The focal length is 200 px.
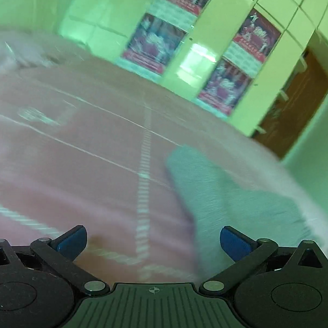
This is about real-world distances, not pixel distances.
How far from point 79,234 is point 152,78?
1.665 meters

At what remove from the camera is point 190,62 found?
1.554 m

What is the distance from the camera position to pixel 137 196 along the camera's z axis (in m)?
0.234

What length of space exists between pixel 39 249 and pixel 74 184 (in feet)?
0.414

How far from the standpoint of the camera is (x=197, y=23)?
1372 millimetres

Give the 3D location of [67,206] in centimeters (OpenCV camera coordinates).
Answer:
(-8.6, 3.7, 16.8)

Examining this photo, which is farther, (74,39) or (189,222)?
(74,39)

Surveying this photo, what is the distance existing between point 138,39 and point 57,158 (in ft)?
5.087

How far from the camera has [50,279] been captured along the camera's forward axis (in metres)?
0.055

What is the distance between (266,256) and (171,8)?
1764 millimetres

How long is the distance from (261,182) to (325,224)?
0.491 metres

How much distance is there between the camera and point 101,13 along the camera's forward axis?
4.052 feet

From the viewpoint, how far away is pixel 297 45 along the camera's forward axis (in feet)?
4.840

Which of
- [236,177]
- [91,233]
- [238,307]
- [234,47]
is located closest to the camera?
[238,307]

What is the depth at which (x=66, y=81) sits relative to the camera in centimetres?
42.2

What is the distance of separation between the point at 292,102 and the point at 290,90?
0.564ft

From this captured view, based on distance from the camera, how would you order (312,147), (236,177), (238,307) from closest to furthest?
(238,307)
(236,177)
(312,147)

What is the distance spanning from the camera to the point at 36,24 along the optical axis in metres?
0.843

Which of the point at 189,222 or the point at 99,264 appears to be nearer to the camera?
the point at 99,264

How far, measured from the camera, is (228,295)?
0.191 ft

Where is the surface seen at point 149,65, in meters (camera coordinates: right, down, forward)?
(-0.104, -0.808, 1.534)

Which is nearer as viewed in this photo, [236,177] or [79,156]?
[79,156]

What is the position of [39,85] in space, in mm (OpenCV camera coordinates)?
(-244, -163, 333)
